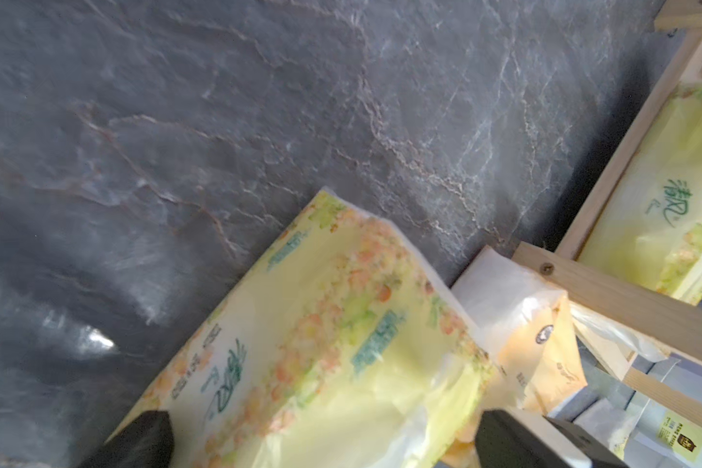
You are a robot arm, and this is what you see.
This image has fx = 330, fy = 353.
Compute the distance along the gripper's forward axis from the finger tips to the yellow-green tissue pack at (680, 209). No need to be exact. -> 8 cm
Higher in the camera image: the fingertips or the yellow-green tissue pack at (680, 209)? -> the yellow-green tissue pack at (680, 209)
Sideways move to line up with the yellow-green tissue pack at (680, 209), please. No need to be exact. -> right: 17 cm
